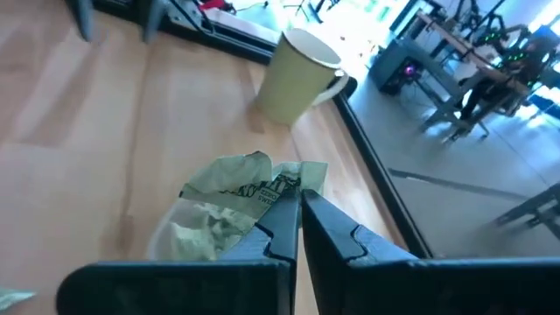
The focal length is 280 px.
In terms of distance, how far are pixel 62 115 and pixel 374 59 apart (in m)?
3.80

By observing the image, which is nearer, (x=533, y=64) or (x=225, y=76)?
(x=225, y=76)

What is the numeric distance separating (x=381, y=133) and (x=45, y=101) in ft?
8.49

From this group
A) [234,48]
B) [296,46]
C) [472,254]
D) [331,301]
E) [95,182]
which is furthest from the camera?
[472,254]

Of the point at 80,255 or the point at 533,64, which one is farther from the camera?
the point at 533,64

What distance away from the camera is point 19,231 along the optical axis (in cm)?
20.3

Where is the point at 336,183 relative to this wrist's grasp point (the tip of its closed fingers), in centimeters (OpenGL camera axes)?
(7.3, -2.0, -29.9)

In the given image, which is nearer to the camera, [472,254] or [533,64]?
[472,254]

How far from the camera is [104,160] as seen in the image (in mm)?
269

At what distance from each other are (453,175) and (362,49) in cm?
202.2

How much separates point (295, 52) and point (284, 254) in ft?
1.12

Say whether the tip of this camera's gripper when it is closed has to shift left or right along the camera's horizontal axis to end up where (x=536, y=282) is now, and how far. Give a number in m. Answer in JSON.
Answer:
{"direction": "right", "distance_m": 0.022}

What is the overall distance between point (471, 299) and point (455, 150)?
360.9 centimetres

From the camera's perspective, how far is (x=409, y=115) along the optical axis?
3208 millimetres

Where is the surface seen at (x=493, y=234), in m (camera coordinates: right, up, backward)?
(1.715, -0.626, -2.244)

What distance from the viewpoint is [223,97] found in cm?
42.2

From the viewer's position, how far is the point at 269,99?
42.2 centimetres

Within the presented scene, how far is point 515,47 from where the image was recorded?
2.88m

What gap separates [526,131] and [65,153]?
17.657 ft

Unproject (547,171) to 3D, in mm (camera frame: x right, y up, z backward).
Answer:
(3538, -210, -3716)

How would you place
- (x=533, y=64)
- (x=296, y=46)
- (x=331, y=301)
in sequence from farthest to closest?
1. (x=533, y=64)
2. (x=296, y=46)
3. (x=331, y=301)

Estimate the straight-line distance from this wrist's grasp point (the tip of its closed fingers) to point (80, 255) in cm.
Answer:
19.5

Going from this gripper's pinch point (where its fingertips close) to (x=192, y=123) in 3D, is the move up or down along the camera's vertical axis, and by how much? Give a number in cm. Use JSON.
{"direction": "up", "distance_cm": 5.9}

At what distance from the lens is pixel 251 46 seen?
541 millimetres

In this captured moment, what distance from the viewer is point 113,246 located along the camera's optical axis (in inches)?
8.81

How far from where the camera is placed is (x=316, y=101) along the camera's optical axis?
45.4 cm

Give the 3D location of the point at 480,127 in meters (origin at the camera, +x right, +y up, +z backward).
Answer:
(2.838, 0.402, -3.961)
